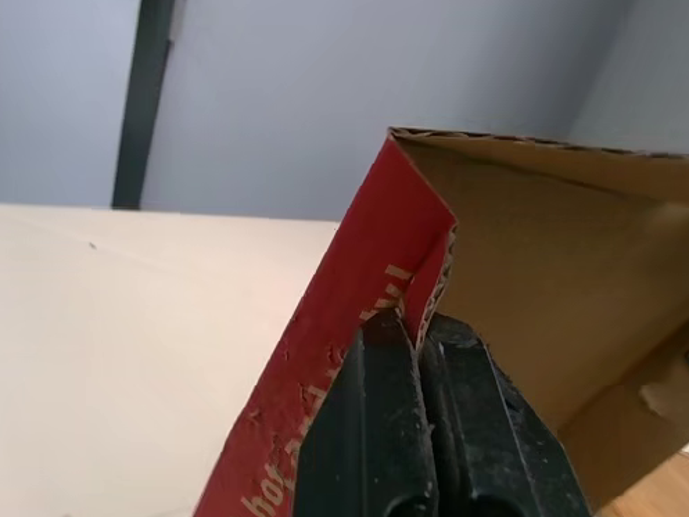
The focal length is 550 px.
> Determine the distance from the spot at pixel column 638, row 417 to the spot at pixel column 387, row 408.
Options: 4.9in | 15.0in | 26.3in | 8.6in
8.6in
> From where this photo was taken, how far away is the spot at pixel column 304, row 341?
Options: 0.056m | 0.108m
0.108m
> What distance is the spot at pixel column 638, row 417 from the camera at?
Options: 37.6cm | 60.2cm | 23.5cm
23.5cm
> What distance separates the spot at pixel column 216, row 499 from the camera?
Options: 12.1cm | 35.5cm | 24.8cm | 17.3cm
12.1cm
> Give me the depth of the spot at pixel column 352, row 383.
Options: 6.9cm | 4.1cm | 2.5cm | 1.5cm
6.9cm
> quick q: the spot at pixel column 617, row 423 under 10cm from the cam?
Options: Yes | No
No
